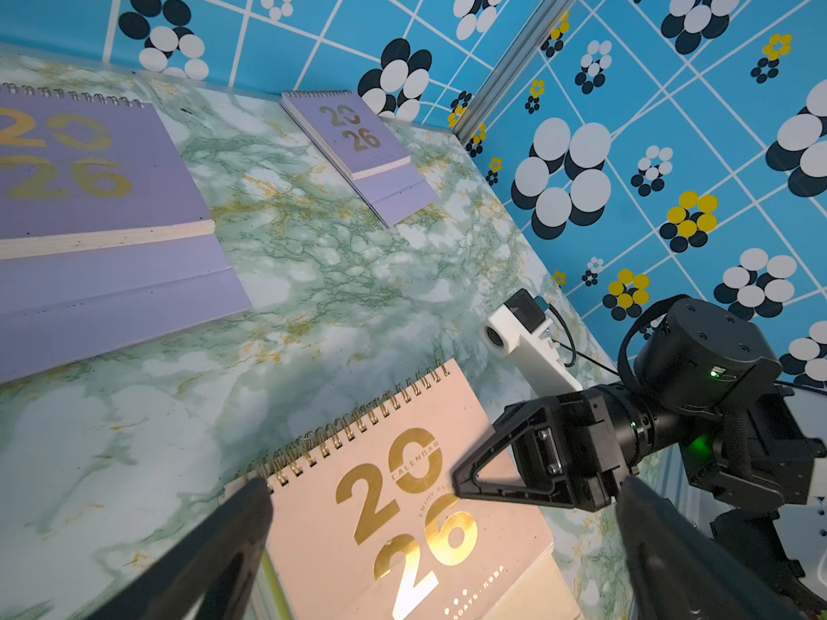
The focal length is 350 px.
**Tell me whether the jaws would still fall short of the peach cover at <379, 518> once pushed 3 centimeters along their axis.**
Yes

